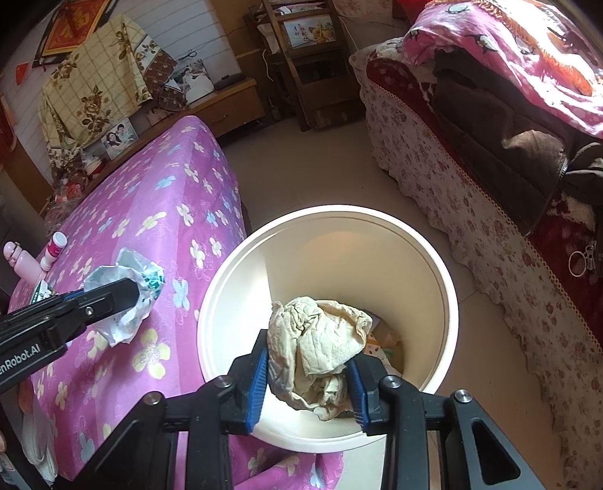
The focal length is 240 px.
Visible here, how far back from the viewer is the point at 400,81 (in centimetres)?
41.2

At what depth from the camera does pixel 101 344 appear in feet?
0.498

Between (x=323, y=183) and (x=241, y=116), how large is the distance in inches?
30.78

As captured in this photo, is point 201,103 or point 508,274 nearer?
point 508,274

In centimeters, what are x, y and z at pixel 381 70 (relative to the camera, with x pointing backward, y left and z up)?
(-43.0, -17.8, 40.8)

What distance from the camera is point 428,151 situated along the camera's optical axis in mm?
472

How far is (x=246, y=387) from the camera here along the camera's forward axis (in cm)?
7.0

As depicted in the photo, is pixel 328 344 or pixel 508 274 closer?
pixel 328 344

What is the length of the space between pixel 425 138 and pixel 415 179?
0.181 meters

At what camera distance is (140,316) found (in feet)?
0.407

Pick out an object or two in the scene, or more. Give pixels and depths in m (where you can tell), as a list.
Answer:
- table (162,198): 0.285 m
- small white-and-pink bottle (55,247)
- round cream trash bin (439,269): 0.202 m
- crumpled beige paper wad (320,340): 0.087 m
- pink bottle (22,261)

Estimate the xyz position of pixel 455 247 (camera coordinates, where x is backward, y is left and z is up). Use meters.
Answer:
(-0.548, -0.405, 0.002)

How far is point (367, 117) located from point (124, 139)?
4.863 feet

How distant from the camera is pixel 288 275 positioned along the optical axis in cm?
35.0

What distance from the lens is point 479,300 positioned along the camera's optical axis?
47.7 centimetres

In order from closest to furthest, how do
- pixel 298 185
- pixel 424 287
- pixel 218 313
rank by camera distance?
pixel 424 287 → pixel 218 313 → pixel 298 185

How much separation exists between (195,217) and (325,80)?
3.766 ft

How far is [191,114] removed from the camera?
1156 mm
